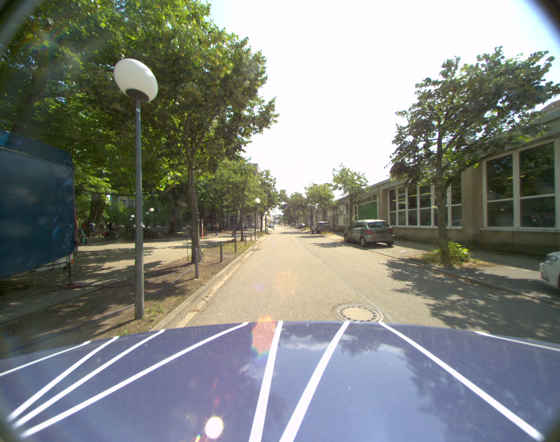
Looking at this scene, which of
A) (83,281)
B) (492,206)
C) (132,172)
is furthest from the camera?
(492,206)

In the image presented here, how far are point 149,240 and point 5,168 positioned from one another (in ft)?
53.3

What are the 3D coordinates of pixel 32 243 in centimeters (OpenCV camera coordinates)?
(-466, 38, 368)

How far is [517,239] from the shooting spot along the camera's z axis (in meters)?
7.50

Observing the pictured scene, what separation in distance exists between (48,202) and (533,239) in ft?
46.2

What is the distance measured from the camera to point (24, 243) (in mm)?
3580

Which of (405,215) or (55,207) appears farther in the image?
(405,215)

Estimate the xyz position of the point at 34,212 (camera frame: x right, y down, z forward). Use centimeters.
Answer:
(-466, -21, 372)

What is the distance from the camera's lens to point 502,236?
799 centimetres

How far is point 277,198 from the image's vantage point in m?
32.2

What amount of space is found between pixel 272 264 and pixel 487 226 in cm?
967

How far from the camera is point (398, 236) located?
589 inches

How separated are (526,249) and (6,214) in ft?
46.9

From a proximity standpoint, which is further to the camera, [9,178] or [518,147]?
[518,147]

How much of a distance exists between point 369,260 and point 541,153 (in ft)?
31.8

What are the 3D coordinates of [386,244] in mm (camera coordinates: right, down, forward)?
(6655, 1342, 12427)

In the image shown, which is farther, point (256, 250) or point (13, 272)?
point (256, 250)

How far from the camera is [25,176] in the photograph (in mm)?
3607

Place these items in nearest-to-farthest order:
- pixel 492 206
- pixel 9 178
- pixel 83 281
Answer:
pixel 9 178, pixel 83 281, pixel 492 206

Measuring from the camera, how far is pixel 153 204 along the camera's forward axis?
42.4 metres

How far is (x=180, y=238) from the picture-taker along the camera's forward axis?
66.5 ft

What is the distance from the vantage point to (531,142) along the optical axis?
22.0 feet

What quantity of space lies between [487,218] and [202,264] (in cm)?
1232
